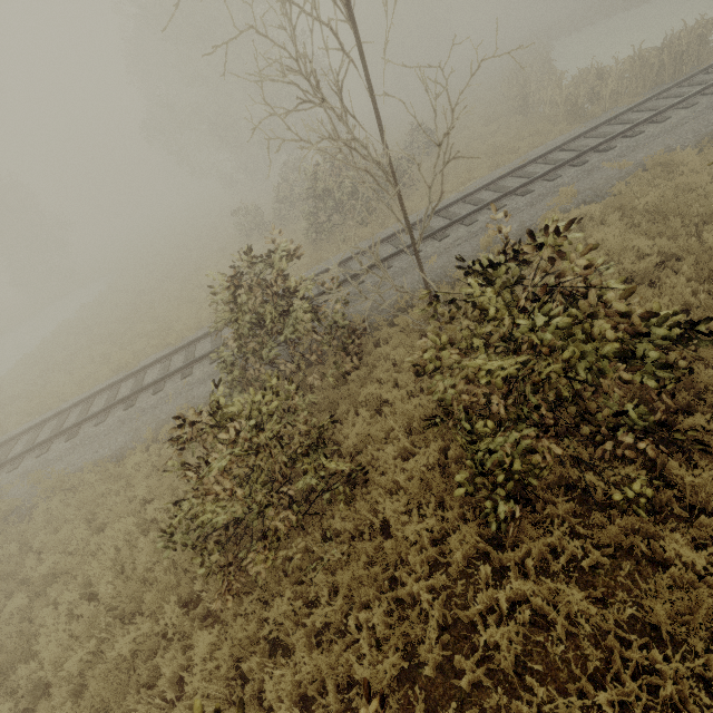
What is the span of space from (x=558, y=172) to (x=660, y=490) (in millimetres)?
11000

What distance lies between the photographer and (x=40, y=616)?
6.92 metres

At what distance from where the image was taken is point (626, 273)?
7758 millimetres

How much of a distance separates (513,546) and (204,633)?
15.3ft

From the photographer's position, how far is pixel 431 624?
14.2ft

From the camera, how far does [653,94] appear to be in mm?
13188

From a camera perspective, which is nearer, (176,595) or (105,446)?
(176,595)

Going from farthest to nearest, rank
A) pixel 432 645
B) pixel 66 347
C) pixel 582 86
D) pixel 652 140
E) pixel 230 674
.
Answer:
pixel 66 347, pixel 582 86, pixel 652 140, pixel 230 674, pixel 432 645

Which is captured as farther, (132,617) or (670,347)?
(132,617)

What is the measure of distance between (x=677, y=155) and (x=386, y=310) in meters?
9.36

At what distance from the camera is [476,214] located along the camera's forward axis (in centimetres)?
1171

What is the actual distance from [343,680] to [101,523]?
6.86 m

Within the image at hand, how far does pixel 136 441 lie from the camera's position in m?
9.93

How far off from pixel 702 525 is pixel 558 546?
1667 mm

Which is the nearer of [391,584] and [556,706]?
[556,706]

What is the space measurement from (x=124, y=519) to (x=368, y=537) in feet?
17.9

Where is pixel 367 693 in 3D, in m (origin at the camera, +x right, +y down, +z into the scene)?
(0.10, 3.08, 3.25)

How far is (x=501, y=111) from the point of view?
22.5 m

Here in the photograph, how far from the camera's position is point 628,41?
26641mm

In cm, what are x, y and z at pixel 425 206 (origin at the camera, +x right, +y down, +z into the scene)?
(292, -640, 1522)

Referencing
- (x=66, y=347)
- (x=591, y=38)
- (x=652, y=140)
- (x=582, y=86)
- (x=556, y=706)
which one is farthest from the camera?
(x=591, y=38)
